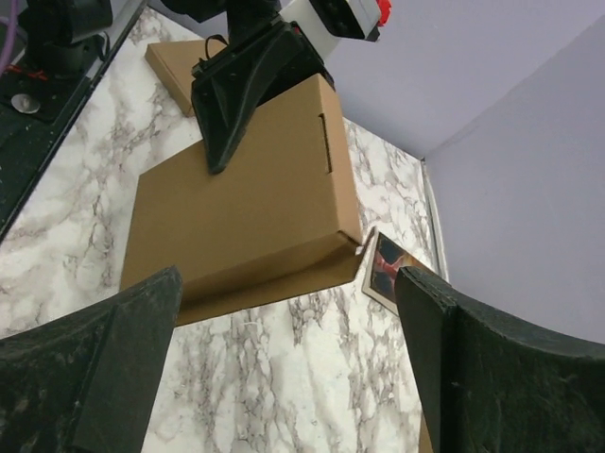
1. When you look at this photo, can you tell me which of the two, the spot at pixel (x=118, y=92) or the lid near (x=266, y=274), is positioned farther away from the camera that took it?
In this photo, of the spot at pixel (x=118, y=92) and the lid near (x=266, y=274), the more distant one is the spot at pixel (x=118, y=92).
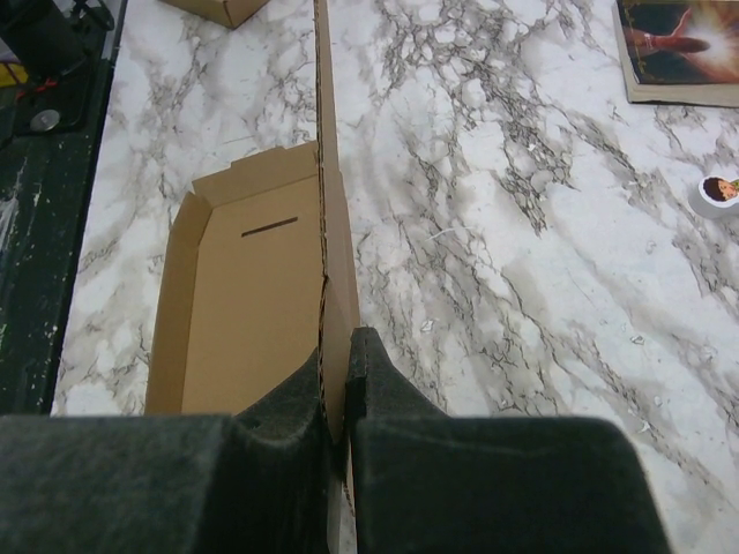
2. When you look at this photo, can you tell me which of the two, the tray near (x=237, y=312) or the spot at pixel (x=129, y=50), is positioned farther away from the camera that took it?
In this photo, of the tray near (x=237, y=312) and the spot at pixel (x=129, y=50), the more distant one is the spot at pixel (x=129, y=50).
